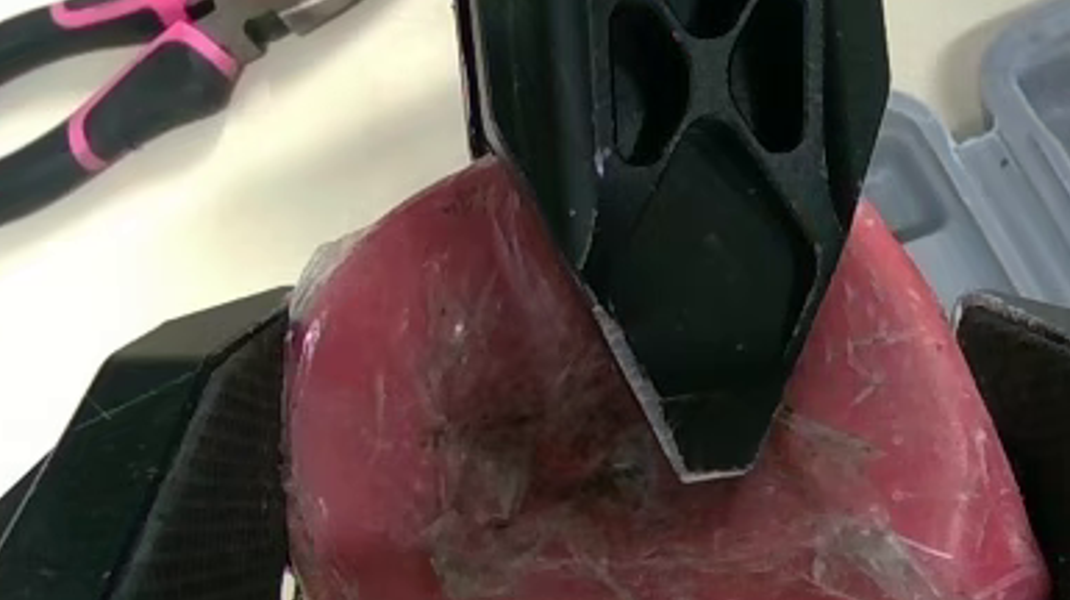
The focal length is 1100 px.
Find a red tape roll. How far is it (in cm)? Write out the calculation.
Pixel: (482, 520)
Edges: (303, 595), (977, 386)
Apparent size = √((977 − 303)² + (595 − 386)²) = 706 px
Actual size ≈ 5.4 cm
Depth = focal length × actual size ÷ apparent size = 1100 × 5.4 ÷ 706 = 8.4 cm
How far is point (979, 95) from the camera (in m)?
0.221
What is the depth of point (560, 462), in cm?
8.4
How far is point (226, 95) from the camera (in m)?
0.267
